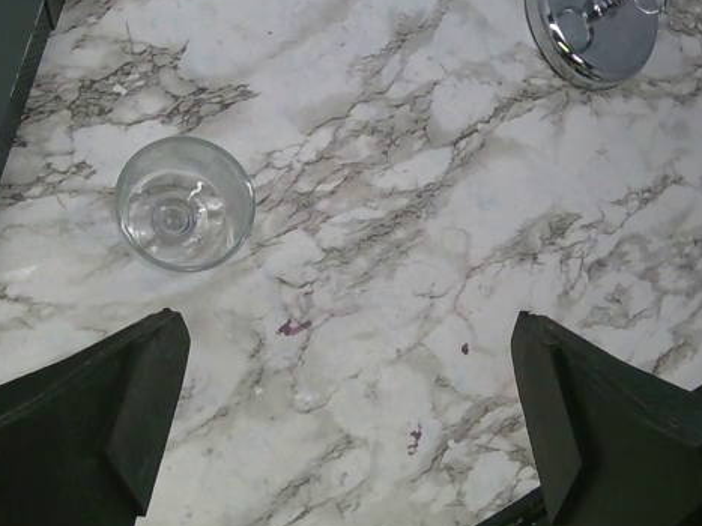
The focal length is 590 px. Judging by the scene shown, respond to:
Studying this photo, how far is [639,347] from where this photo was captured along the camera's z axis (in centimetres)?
55.3

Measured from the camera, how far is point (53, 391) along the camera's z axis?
9.3 centimetres

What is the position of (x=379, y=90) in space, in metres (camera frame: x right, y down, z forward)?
(0.023, -0.135, 0.460)

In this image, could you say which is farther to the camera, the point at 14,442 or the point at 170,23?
the point at 170,23

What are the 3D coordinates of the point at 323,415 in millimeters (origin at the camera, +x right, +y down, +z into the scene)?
(-20, 112, 436)

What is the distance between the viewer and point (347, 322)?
17.52 inches

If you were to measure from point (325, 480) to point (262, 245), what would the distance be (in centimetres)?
17.8

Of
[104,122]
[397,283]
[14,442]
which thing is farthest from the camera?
[397,283]

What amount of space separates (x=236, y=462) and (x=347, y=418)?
8.5 centimetres

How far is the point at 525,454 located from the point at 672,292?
0.229 meters

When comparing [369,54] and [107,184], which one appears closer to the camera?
[107,184]

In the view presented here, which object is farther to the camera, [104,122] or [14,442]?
[104,122]

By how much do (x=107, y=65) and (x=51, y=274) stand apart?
0.140 m

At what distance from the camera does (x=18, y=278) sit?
14.45 inches

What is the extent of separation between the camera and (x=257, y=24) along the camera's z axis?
1.400 ft

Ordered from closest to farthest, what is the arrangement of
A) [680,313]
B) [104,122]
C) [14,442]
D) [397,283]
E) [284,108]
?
[14,442] < [104,122] < [284,108] < [397,283] < [680,313]

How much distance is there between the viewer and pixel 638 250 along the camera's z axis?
55.7 cm

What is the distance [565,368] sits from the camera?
10.8 cm

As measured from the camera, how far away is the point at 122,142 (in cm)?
39.1

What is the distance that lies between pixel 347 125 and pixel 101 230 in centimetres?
19.1

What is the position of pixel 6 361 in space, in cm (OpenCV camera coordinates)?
(-20.8, 6.0, 36.4)

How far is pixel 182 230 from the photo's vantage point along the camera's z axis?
383 millimetres

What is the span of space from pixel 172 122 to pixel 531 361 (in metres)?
0.337
